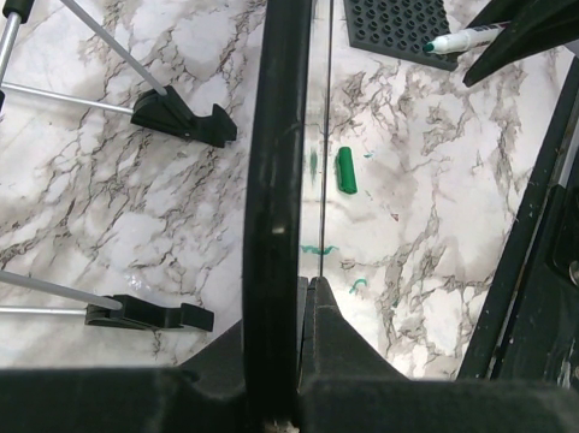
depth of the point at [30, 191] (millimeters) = 312
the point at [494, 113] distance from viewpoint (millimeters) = 508
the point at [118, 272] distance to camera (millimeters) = 311
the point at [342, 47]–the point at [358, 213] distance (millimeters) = 179
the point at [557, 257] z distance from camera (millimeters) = 445
